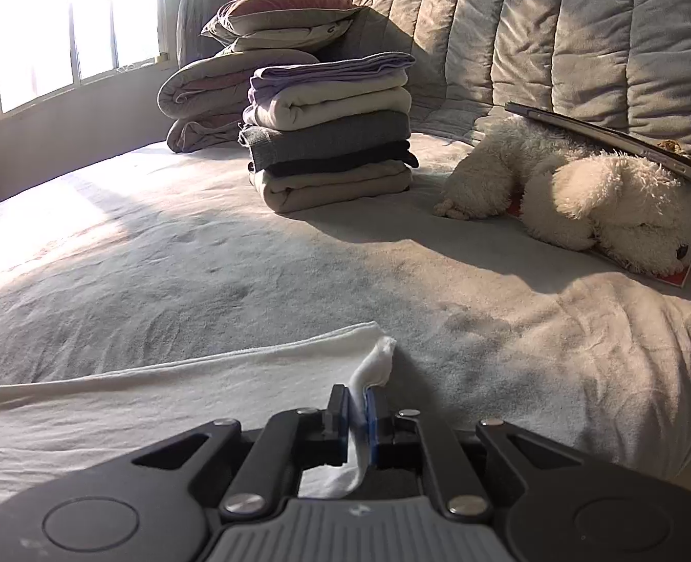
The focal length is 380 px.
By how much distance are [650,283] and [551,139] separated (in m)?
0.191

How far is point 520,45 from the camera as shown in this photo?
511mm

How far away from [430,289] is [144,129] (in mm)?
2584

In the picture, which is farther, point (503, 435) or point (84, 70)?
point (84, 70)

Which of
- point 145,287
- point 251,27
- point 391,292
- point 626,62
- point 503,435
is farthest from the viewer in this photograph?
point 251,27

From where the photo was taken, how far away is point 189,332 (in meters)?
0.245

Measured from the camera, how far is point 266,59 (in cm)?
98.1

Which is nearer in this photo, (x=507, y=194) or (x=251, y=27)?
(x=507, y=194)

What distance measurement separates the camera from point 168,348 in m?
0.231

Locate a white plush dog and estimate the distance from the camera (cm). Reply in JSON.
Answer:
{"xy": [585, 193], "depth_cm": 25.9}

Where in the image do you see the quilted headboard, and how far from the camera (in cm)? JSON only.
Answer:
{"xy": [585, 39], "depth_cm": 39.7}

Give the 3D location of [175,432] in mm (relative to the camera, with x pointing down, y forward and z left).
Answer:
(74, 165, 85)

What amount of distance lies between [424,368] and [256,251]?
21.2 cm

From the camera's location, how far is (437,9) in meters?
0.686

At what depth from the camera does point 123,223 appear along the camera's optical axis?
0.490 metres

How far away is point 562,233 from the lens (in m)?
0.301

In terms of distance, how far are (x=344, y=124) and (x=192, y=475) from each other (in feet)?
1.357

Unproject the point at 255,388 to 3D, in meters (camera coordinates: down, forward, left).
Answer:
(0.056, 0.192, 0.048)

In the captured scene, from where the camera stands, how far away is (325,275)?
0.294 m
